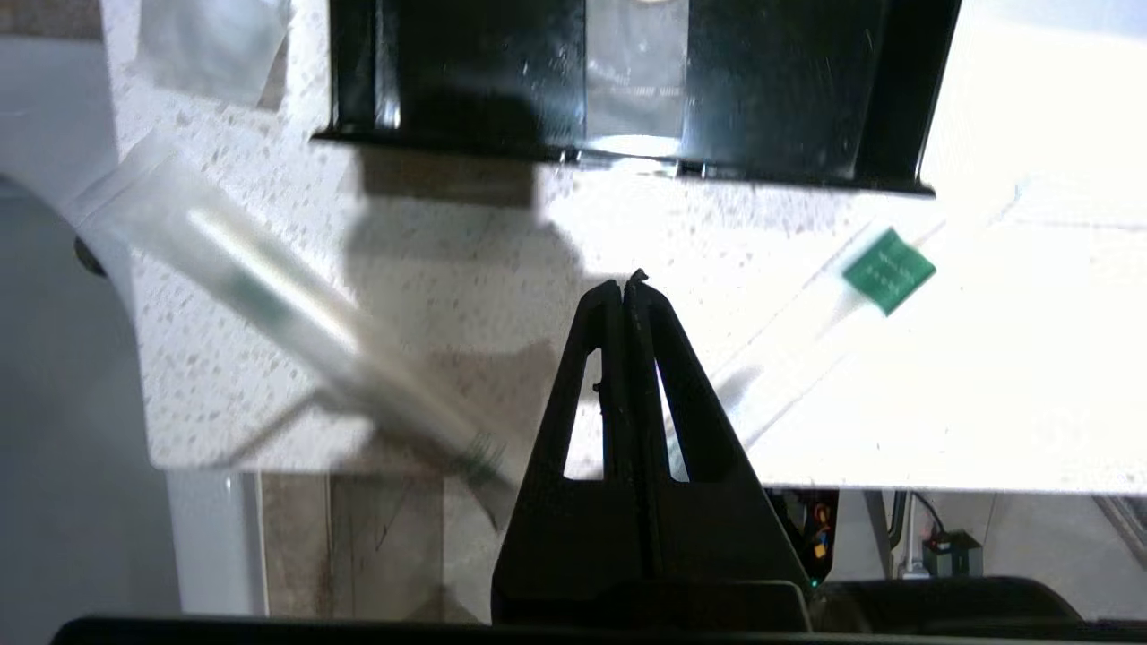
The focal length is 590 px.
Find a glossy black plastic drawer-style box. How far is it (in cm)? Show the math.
Pixel: (806, 92)
Edges: (332, 51), (936, 96)
Size in pixels = √((936 − 332)² + (96 − 51)²) = 606 px
Actual size ≈ 22.6 cm
Depth = focal length × actual size / size in pixels = 590 × 22.6 / 606 = 22.0 cm
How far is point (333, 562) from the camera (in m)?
0.568
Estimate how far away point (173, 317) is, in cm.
24.5
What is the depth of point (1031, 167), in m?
0.244
